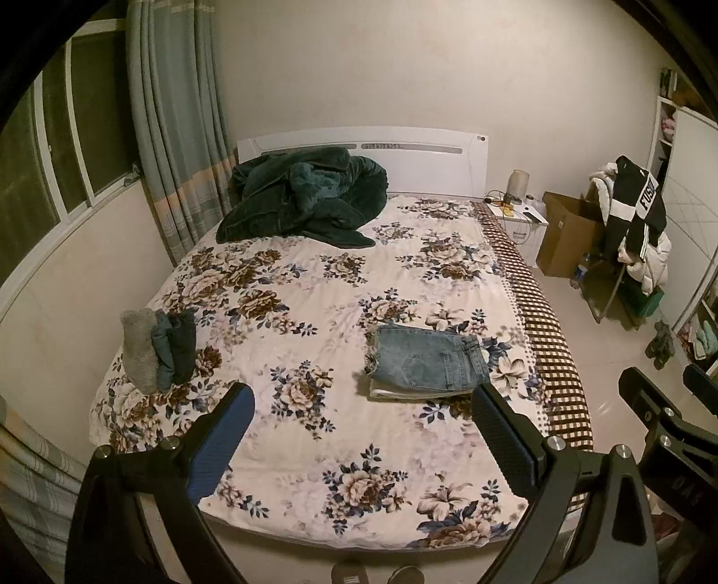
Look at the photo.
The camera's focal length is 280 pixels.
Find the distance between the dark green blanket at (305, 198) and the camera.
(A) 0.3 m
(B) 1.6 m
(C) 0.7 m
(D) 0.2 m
B
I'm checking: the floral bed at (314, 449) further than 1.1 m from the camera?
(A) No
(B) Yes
A
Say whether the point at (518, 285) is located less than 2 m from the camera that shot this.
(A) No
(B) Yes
B
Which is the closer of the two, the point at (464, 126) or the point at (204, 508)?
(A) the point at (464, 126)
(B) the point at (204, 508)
B
